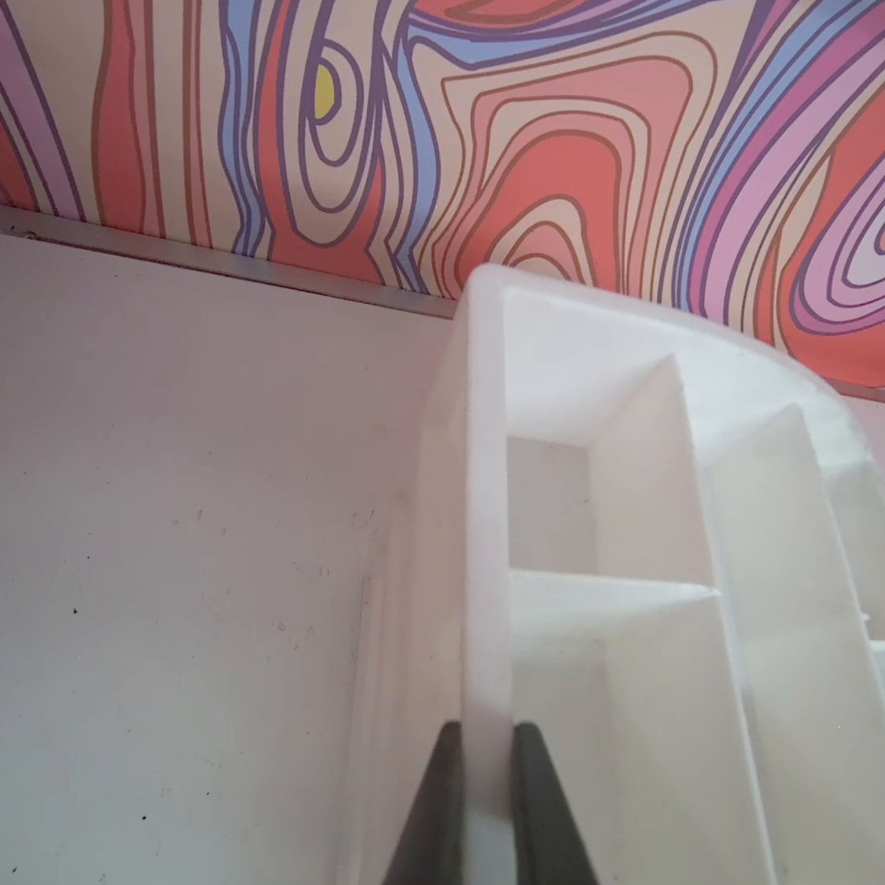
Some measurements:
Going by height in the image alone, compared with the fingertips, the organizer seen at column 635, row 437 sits higher.
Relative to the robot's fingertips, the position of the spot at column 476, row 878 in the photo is lower.
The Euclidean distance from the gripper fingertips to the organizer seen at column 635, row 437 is 98 millimetres.
